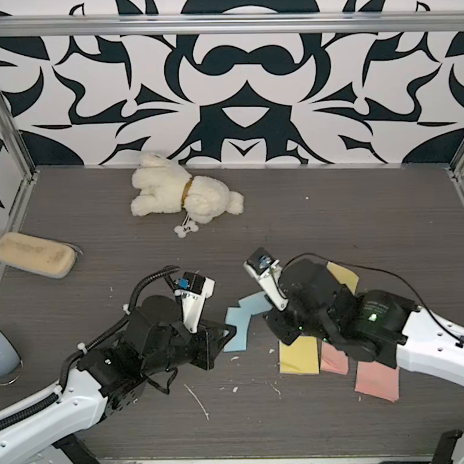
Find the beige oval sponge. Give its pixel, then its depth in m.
(27, 252), 0.997 m
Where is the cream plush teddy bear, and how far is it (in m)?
(159, 182), 1.054 m
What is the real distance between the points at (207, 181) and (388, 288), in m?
0.472
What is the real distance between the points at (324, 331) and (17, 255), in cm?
72.9
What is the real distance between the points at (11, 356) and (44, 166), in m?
0.591
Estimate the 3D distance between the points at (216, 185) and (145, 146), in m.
0.270
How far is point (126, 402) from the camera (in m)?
0.611
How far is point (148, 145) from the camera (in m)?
1.203
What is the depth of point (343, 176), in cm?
123.0
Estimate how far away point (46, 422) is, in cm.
50.8
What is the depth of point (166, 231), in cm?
108.5
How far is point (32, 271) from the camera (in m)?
1.011
